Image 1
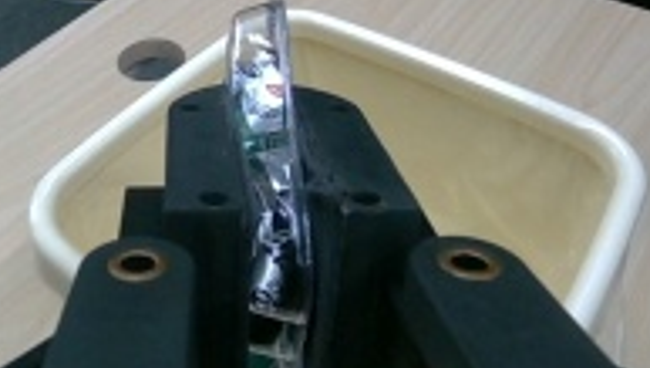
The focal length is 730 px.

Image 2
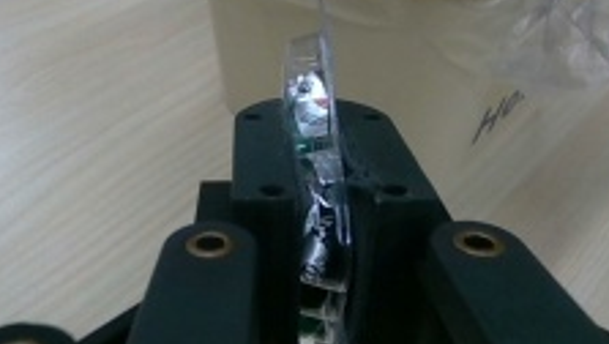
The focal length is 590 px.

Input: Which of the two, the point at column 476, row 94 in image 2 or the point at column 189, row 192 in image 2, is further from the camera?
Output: the point at column 189, row 192 in image 2
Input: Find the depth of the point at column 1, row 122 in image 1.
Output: about 46.4 centimetres
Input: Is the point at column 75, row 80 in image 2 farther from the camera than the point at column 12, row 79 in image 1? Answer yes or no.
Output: no
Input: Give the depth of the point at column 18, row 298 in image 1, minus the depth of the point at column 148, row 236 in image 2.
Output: 9.9 centimetres
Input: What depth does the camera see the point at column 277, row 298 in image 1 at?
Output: about 8.8 centimetres
